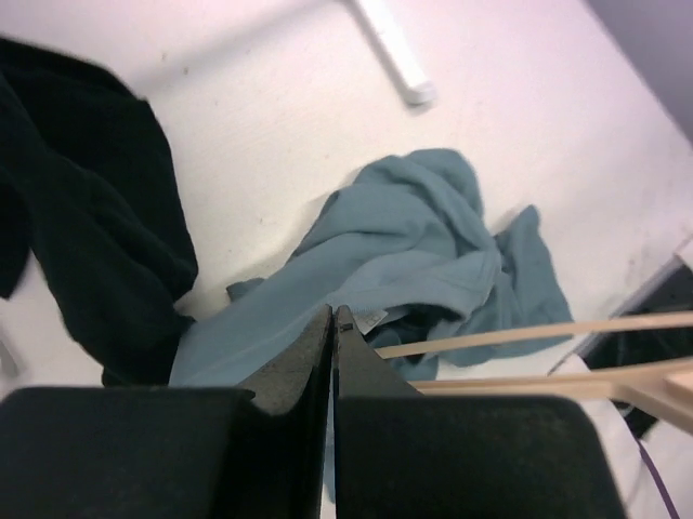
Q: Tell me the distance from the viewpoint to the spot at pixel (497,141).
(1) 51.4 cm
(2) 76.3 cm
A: (1)
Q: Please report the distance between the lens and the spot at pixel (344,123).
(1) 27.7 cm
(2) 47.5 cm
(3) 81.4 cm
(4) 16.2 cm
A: (2)
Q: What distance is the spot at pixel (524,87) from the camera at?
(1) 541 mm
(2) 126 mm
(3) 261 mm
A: (1)
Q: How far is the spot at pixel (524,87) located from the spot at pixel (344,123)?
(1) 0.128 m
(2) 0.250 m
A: (2)
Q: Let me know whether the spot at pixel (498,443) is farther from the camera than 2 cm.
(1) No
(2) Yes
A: (2)
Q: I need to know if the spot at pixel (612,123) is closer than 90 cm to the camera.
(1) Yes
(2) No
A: (1)
